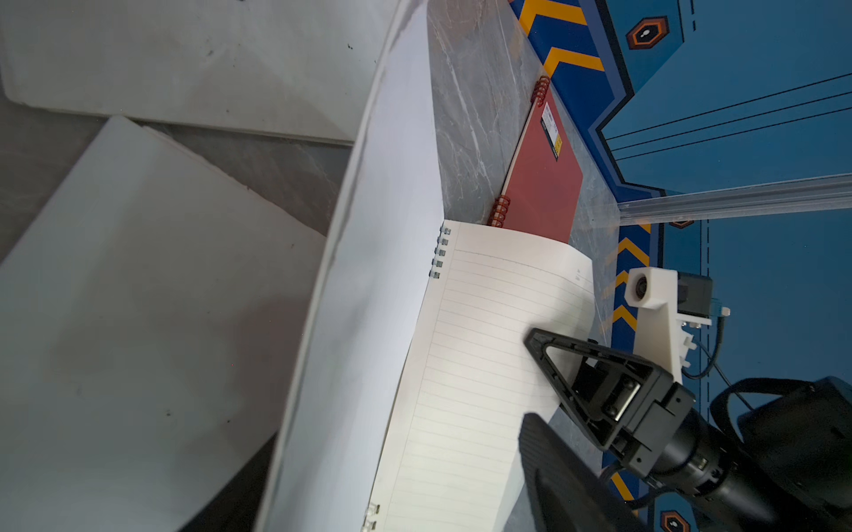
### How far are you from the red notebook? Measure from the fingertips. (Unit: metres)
about 0.361 m

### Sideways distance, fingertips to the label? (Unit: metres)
right: 0.187 m

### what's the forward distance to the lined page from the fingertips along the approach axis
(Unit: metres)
about 0.151 m

